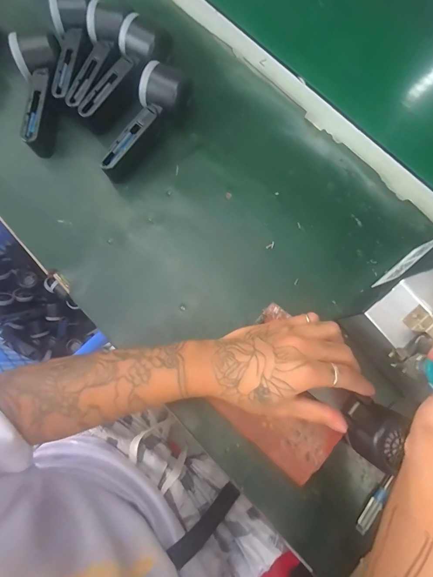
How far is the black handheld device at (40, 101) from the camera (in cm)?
42.1
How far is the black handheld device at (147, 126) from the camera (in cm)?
41.3
